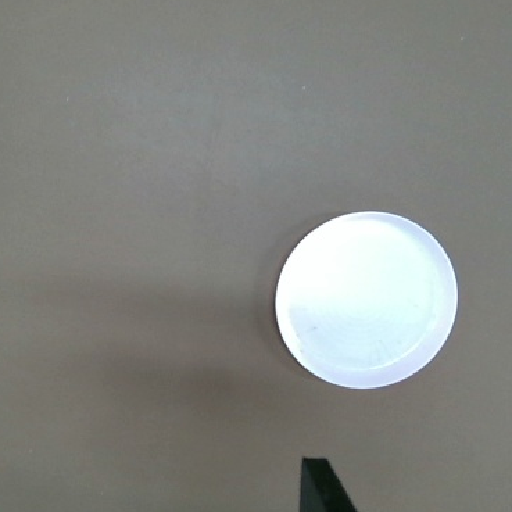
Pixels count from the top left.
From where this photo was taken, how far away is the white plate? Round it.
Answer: Somewhere near 56 cm.
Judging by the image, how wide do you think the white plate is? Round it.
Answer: Approximately 19 cm.
